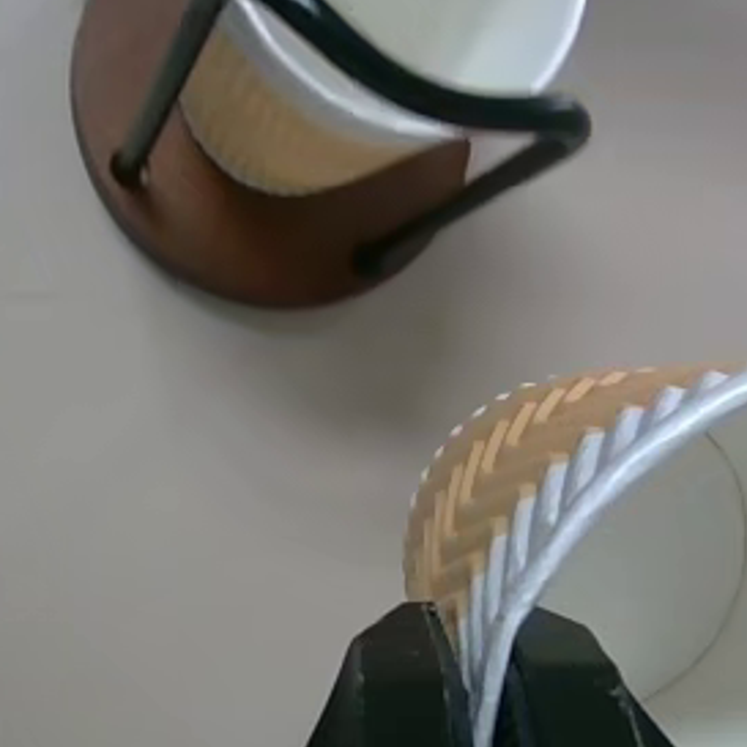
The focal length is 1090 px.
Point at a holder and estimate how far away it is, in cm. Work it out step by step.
Pixel: (258, 247)
Endpoints: (85, 6), (440, 229)
Span in pixels = √((440 − 85)² + (229 − 6)²) = 419 px
Physical span ≈ 10.2 cm
Distance = focal length × physical span / span in pixels = 1090 × 10.2 / 419 = 26.5 cm
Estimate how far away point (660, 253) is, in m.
0.327
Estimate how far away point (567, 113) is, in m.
0.193
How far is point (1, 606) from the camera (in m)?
0.264
